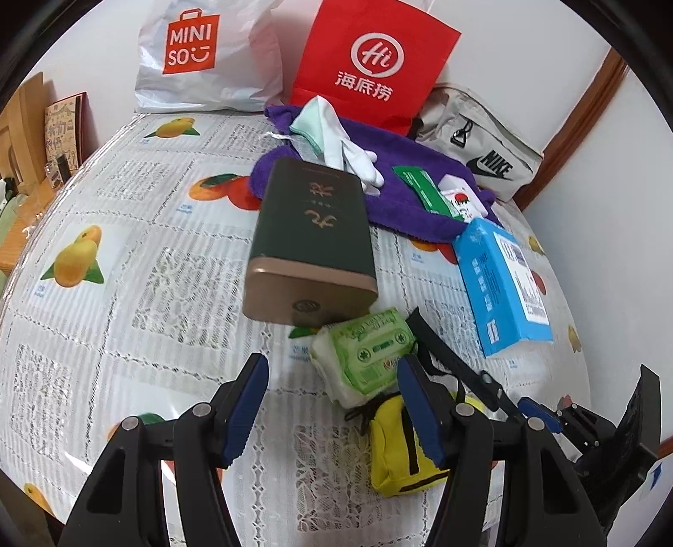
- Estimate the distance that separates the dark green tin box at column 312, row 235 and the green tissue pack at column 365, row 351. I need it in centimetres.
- 8.3 centimetres
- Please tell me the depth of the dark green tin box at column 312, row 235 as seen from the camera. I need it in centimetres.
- The camera is 15.7 centimetres from the dark green tin box at column 312, row 235.
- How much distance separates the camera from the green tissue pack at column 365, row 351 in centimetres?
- Looks like 16.6 centimetres.
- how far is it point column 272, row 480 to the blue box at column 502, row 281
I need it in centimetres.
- Around 26.1 centimetres.
